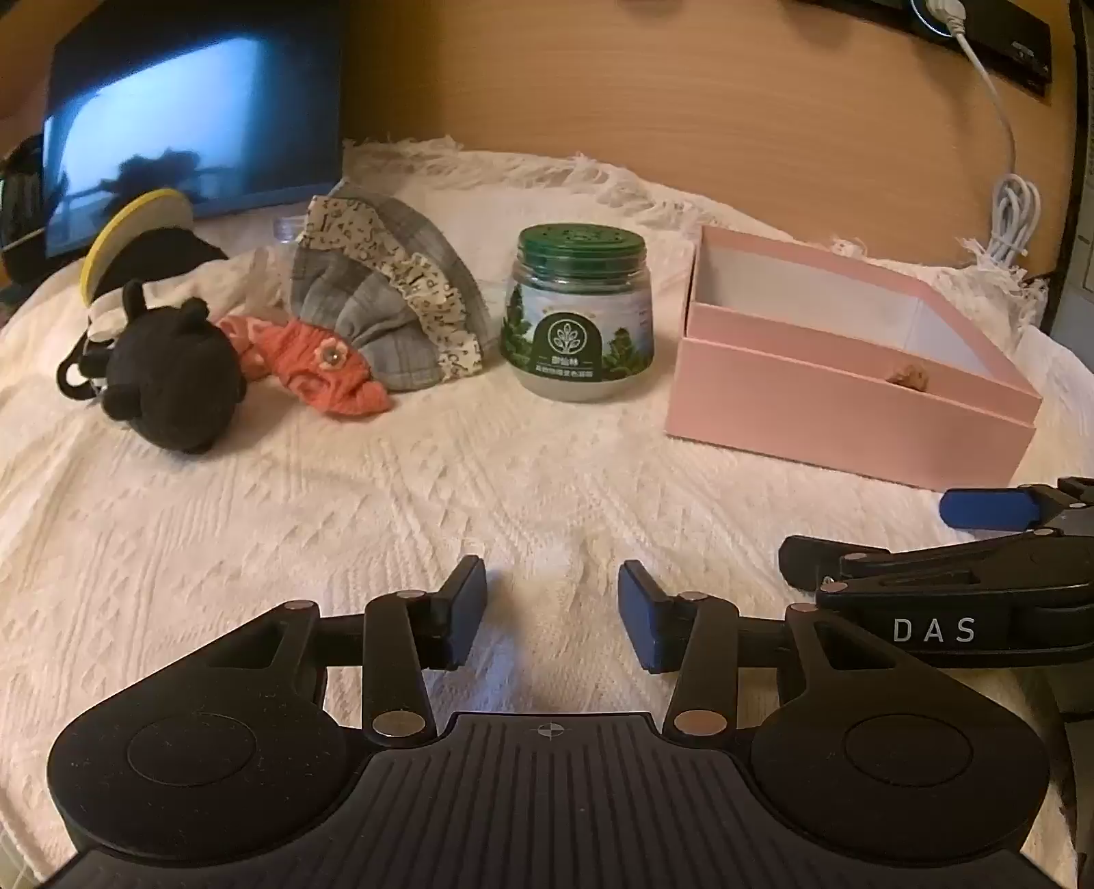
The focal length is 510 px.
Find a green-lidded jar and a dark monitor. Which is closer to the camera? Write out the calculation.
Green-lidded jar: pixel (579, 303), depth ≈ 23.4 cm
Dark monitor: pixel (214, 100), depth ≈ 33.6 cm
Depths: 23.4 < 33.6
Closer to the camera: green-lidded jar
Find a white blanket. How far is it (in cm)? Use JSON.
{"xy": [135, 554], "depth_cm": 16.5}
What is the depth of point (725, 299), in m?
0.375
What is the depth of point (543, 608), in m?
0.163
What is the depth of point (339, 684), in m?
0.129
